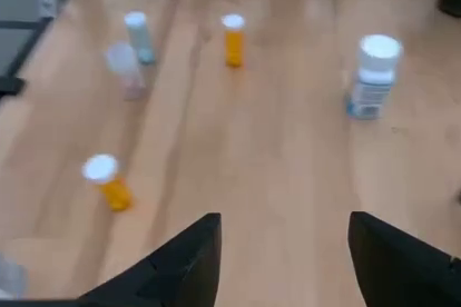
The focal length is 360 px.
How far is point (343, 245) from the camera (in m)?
0.33
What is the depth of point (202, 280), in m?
0.08
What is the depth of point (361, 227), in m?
0.10
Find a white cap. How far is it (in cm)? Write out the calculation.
Location: (380, 49)
Opposite edges: (360, 52), (401, 52)
Apparent size = 401 - 360 = 41 px
True size ~ 3.9 cm
Distance = focal length * true size / apparent size = 360 * 3.9 / 41 = 34.2 cm
